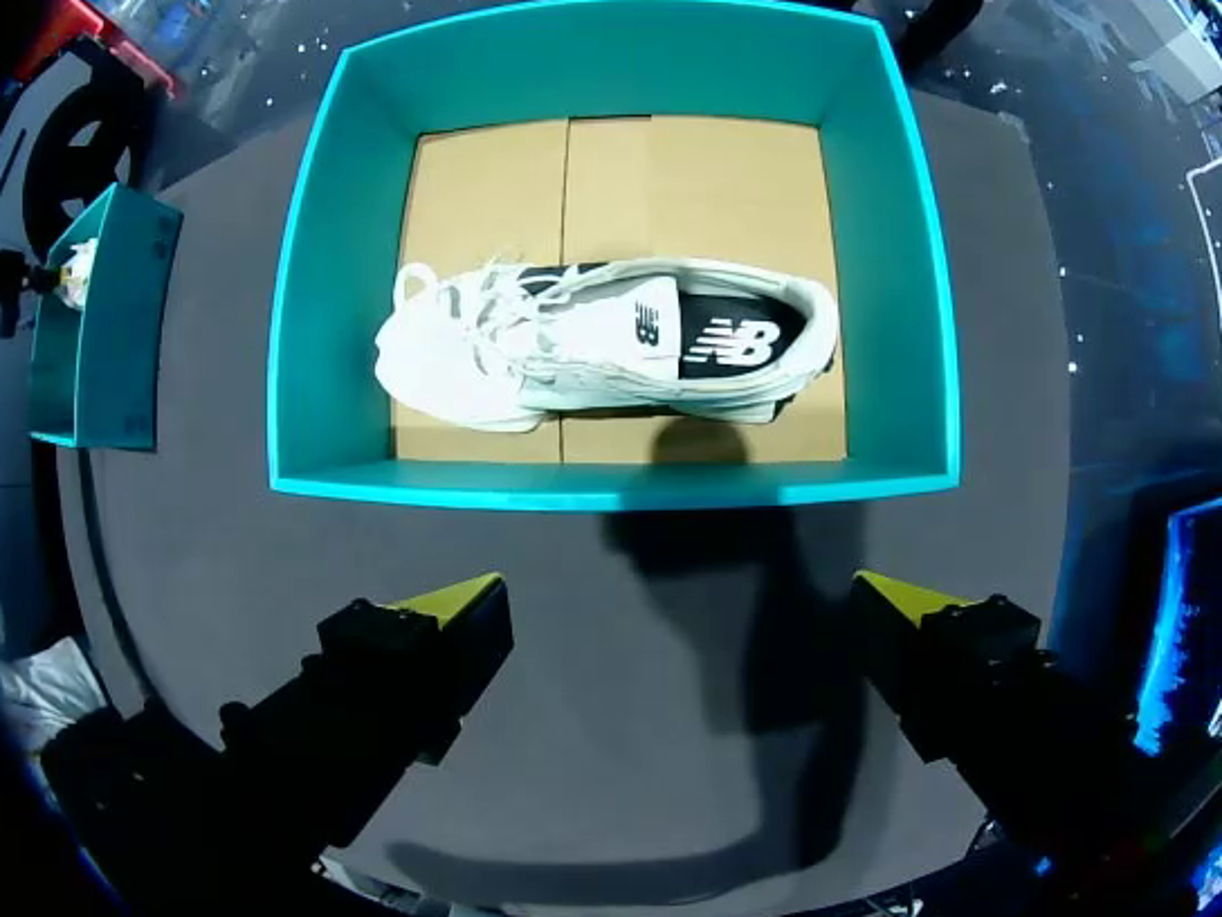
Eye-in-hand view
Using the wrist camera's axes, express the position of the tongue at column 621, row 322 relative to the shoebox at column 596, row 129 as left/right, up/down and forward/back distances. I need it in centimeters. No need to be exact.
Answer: 4 right, 19 down, 10 back
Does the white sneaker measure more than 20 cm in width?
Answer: Nope
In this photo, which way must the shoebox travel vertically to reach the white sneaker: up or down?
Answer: down
